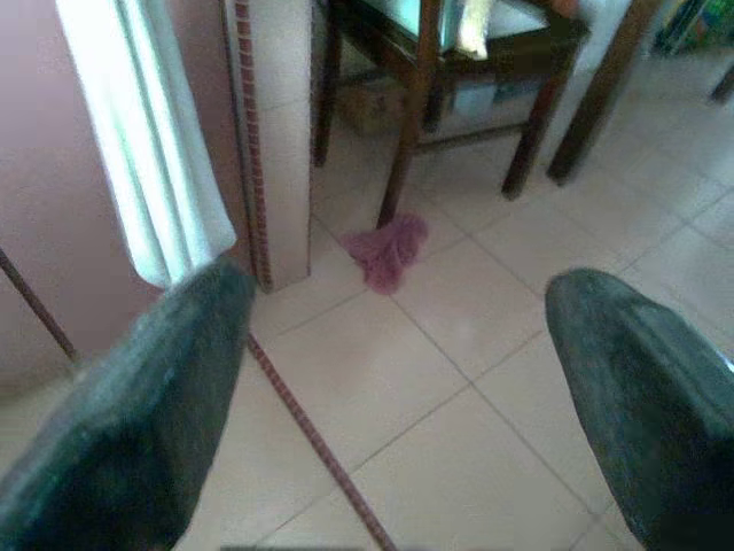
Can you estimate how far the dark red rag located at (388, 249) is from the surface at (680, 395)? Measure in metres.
1.00 m

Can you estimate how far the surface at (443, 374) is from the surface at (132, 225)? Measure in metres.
0.60 m

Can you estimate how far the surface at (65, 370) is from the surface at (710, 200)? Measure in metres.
1.63 m

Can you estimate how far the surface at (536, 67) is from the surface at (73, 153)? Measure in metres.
0.80 m

